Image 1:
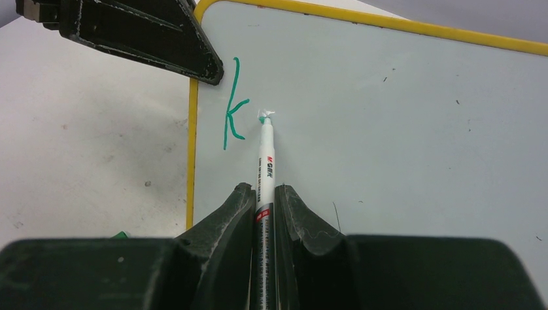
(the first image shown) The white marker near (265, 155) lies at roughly 15.6 centimetres from the camera.
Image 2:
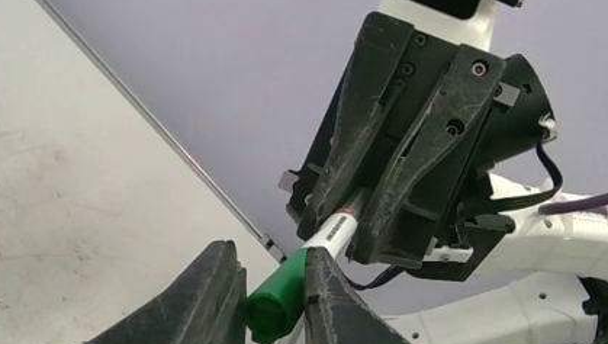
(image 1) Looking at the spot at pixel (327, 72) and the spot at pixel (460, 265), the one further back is the spot at pixel (327, 72).
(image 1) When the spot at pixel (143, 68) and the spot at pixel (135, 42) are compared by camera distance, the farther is the spot at pixel (143, 68).
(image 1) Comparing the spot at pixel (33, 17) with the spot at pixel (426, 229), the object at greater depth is the spot at pixel (426, 229).
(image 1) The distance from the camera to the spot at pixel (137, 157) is 32.6 centimetres.
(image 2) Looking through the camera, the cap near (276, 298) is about 13.6 centimetres away.
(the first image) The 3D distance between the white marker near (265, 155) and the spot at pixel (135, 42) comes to 9.9 centimetres.
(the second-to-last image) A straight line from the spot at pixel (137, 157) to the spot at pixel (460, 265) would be 34.6 centimetres long.
